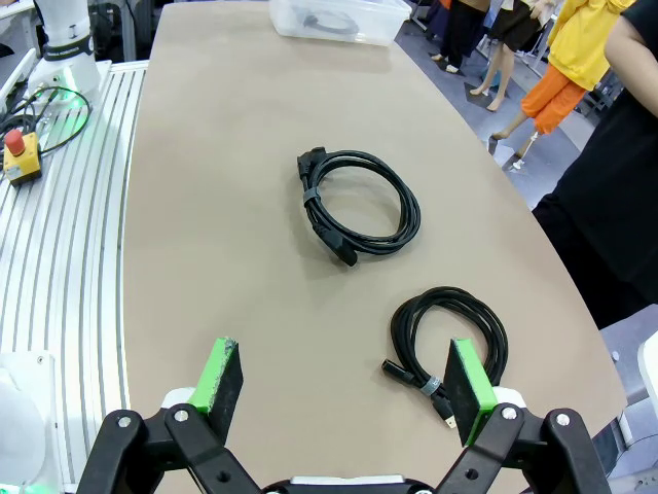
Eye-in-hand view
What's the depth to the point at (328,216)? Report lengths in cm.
Around 40.8 centimeters.

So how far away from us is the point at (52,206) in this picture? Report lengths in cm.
Approximately 53.3 centimeters.

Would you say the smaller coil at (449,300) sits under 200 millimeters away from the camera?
no

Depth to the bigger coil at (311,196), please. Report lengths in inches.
16.3 inches or so.

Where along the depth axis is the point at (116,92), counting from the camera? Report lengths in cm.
It's roughly 75.2 centimeters from the lens.

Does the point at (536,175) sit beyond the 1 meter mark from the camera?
yes

